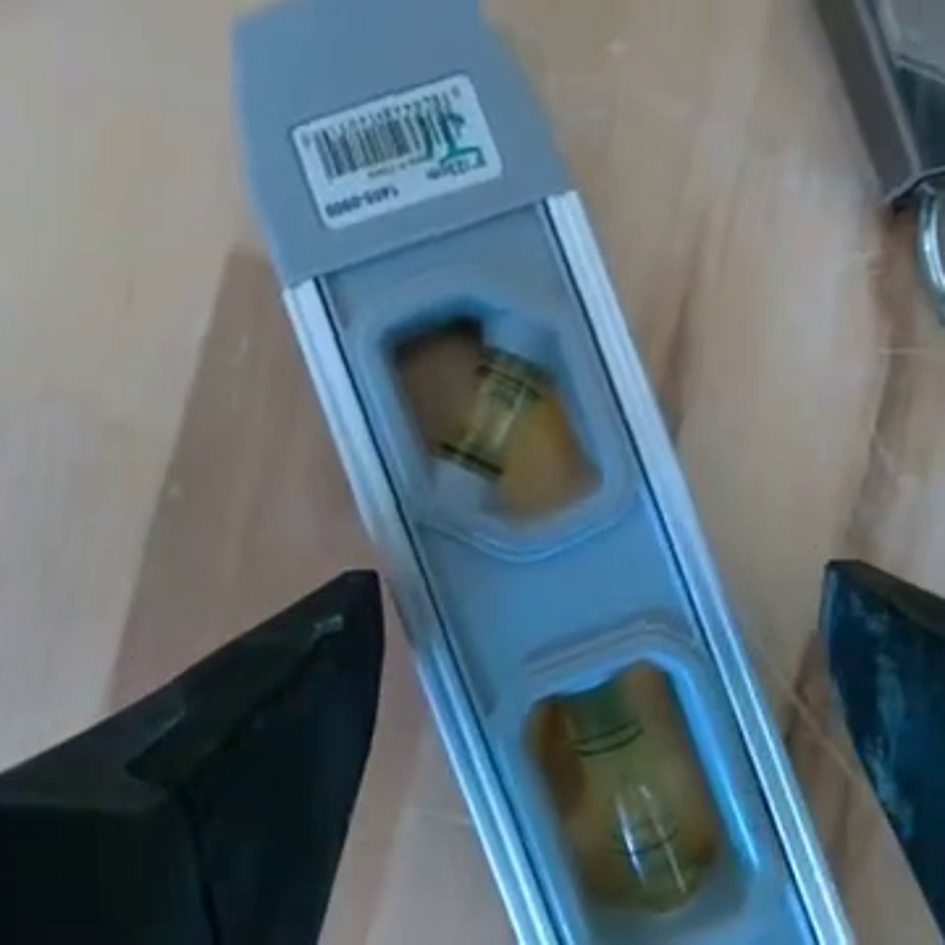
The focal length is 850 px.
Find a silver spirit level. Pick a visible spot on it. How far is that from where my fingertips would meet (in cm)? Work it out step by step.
Where the fingertips would meet: at (598, 618), depth ≈ 10.9 cm
Silver spirit level: at (652, 849), depth ≈ 10.0 cm
Forward = object depth - fingertip depth = 10.0 - 10.9 = -0.9 cm
Right of the fingertips ≈ 0.6 cm
Down from the fingertips ≈ 2.6 cm
Straight-line distance = √(forward² + right² + down²) = √((-0.9)² + 0.6² + 2.6²) = 2.8 cm
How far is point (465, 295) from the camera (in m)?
0.10
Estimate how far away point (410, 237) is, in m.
0.10
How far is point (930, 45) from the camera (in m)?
0.10
